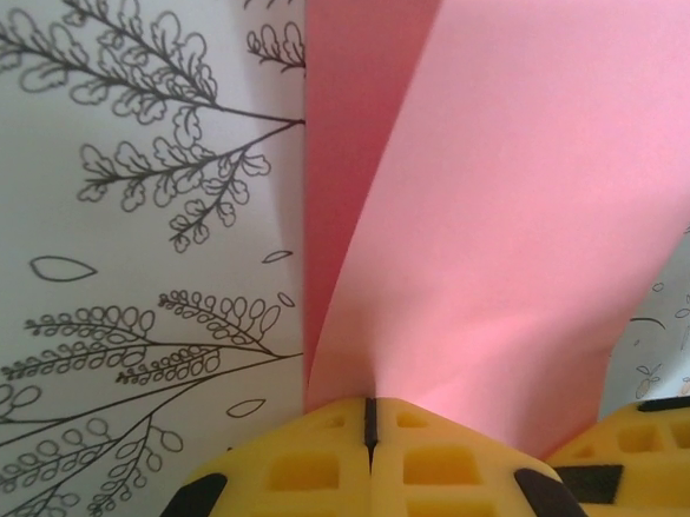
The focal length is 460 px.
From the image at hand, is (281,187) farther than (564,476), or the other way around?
(564,476)

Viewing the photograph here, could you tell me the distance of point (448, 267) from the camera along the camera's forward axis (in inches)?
3.65

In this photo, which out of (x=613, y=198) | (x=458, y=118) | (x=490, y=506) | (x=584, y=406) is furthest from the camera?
(x=584, y=406)

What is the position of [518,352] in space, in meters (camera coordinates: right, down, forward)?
(0.043, 0.024, 0.113)

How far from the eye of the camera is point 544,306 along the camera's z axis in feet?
0.373

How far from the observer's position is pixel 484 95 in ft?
0.277

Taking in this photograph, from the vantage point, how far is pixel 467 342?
102mm

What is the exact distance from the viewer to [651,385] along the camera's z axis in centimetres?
16.6

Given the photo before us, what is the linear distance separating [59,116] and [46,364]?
0.107 ft

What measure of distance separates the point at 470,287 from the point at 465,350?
0.60 inches

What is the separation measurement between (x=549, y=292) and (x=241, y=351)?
7.7cm

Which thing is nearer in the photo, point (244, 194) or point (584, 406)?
point (244, 194)

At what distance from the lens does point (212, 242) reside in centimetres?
6.9

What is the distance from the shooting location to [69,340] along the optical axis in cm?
6.3

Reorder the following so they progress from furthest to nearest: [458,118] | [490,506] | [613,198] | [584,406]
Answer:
1. [584,406]
2. [613,198]
3. [458,118]
4. [490,506]

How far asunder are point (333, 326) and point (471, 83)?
0.051 metres

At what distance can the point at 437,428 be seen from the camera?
0.076 m

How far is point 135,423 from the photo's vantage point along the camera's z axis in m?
0.071

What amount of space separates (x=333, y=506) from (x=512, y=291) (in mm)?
66

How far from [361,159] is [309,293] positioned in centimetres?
2.5

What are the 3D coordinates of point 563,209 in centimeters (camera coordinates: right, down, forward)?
(5.2, -1.2, 10.6)

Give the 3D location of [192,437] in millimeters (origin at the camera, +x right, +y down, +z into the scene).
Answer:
(-25, 30, 77)
